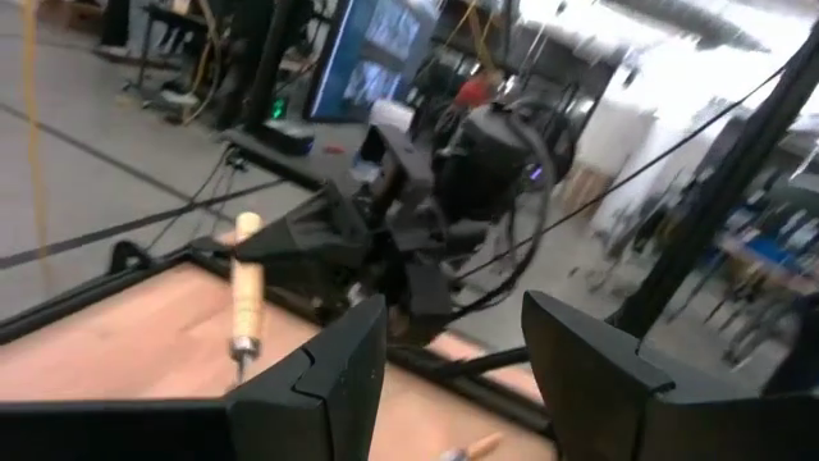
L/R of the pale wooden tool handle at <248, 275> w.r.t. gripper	left
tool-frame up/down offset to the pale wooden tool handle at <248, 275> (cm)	5 down
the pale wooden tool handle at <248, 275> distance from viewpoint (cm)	25
